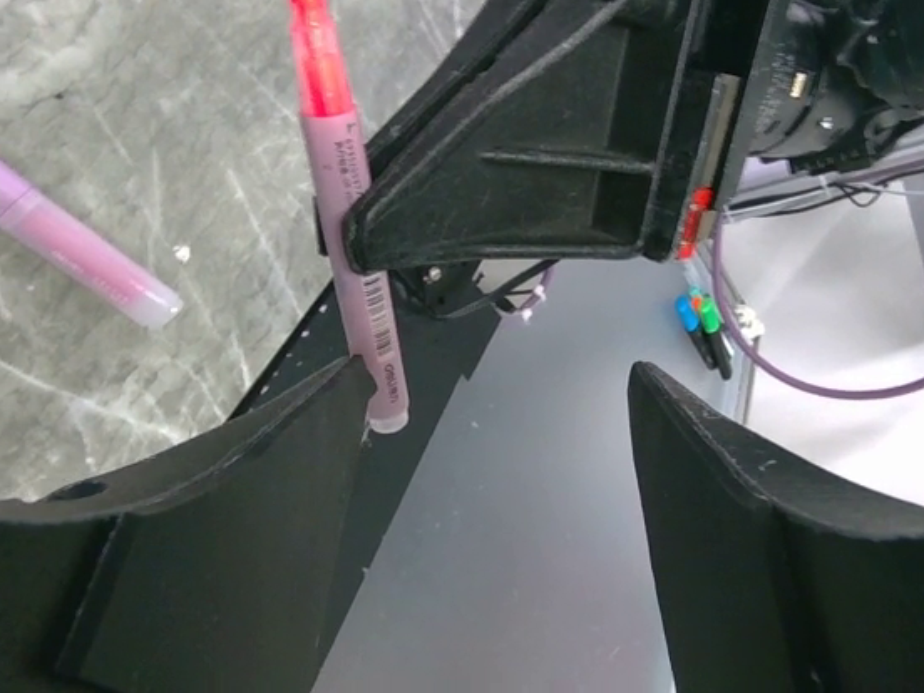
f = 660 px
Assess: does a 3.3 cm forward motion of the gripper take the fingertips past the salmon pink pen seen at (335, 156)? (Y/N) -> Y
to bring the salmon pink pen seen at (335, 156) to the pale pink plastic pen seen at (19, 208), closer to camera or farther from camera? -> farther
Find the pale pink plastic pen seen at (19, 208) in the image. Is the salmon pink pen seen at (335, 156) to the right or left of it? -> right
